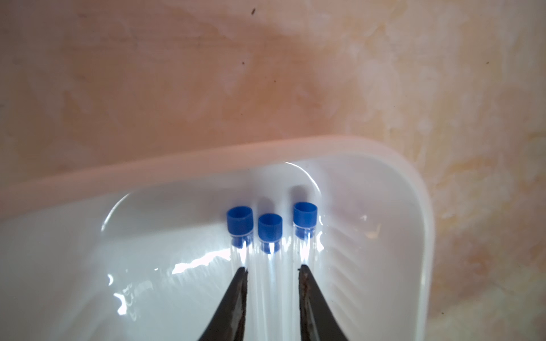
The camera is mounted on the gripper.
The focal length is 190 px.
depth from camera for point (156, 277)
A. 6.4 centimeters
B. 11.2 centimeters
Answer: B
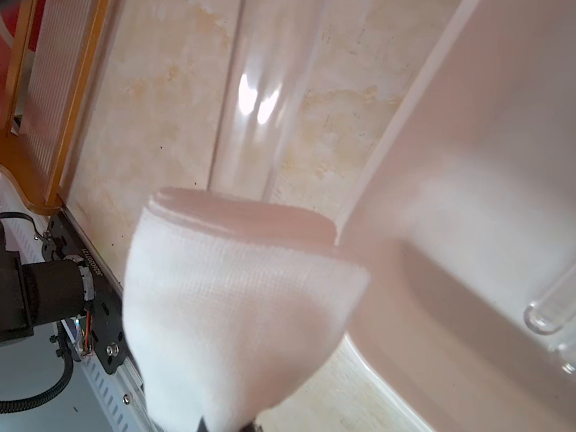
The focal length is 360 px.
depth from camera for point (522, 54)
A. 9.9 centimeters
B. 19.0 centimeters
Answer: B
